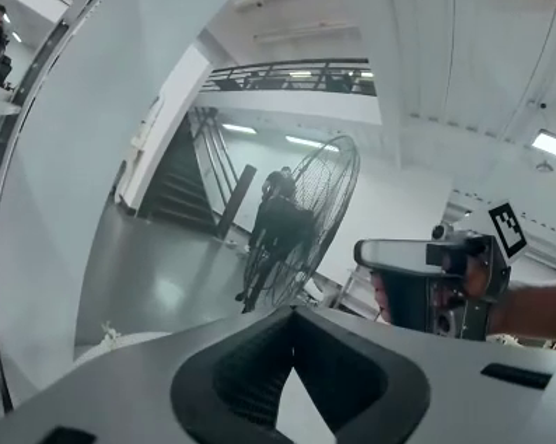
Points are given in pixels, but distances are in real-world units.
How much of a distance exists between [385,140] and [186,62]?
2988 millimetres

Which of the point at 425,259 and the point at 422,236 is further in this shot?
the point at 422,236

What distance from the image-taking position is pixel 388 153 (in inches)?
114.54

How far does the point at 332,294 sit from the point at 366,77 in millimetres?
3447

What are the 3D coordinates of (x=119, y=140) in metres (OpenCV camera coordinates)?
(-0.354, -0.172, 0.390)

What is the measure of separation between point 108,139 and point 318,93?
314.0 cm

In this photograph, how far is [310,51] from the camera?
3635mm

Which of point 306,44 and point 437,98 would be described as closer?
point 437,98

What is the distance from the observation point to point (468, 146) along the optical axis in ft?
6.033

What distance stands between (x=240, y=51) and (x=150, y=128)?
14.205 feet

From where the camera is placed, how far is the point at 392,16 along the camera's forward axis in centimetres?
105.4

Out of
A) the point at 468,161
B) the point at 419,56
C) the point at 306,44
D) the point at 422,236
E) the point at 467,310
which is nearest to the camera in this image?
the point at 467,310

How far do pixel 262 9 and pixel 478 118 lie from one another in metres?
5.130

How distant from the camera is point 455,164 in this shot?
245.6cm

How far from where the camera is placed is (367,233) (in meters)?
3.178

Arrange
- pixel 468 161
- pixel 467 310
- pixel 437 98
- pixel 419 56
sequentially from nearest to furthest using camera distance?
pixel 467 310 < pixel 419 56 < pixel 437 98 < pixel 468 161

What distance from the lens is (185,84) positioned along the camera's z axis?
2.167 metres

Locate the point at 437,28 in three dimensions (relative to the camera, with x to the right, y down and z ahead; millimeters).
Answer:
(1223, -1456, 976)

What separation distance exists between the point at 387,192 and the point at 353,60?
223.8 centimetres

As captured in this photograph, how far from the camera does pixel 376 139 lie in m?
2.933

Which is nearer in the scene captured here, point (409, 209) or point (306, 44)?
point (409, 209)

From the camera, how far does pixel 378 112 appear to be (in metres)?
2.312

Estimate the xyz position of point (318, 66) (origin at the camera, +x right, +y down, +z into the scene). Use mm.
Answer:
(700, -2729, 3105)
